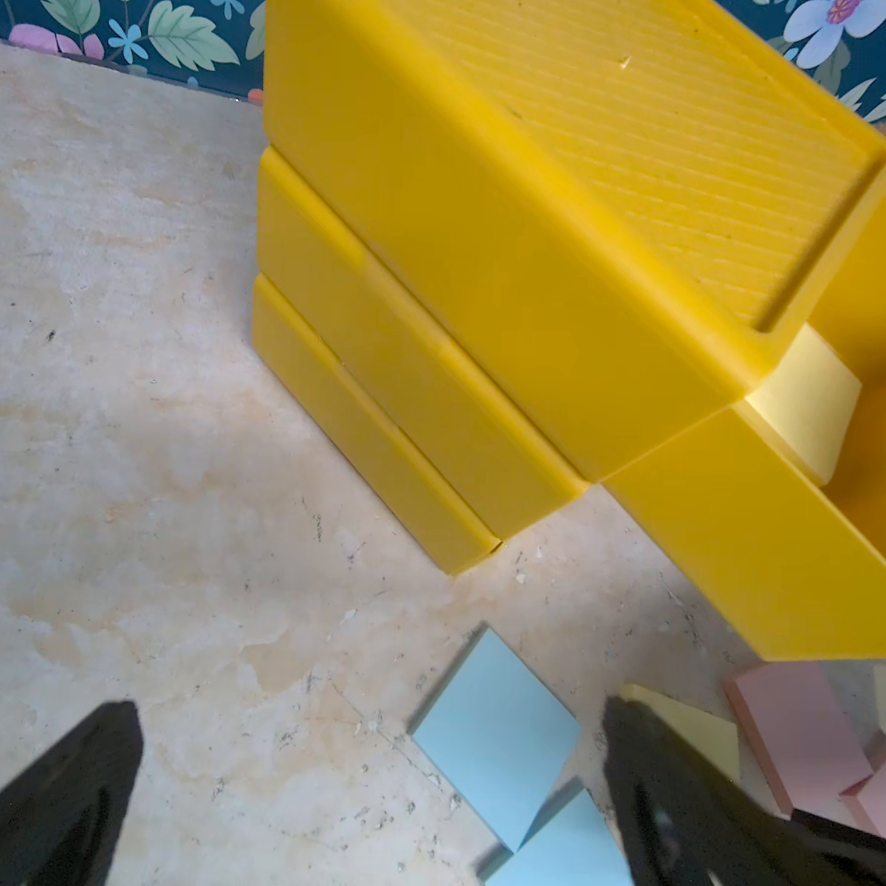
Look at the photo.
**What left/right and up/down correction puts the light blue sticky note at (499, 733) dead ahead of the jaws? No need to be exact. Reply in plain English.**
The alignment correction needed for the light blue sticky note at (499, 733) in the gripper's own frame is 69mm to the right and 177mm down.

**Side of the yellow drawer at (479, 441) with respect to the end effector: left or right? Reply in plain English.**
The yellow drawer at (479, 441) is positioned to the gripper's right.

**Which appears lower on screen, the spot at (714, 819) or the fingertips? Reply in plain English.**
The spot at (714, 819) is lower in the picture.

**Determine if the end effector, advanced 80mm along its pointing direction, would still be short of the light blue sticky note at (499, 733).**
Yes

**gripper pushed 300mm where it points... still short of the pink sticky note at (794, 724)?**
No

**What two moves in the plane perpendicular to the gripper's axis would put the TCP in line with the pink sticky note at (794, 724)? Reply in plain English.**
In the gripper's own frame, pointing the fingers straight at the pink sticky note at (794, 724) calls for a shift of 283mm to the right and 222mm down.

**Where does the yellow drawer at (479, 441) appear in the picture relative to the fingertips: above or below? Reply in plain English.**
In the picture, the yellow drawer at (479, 441) is above the fingertips.

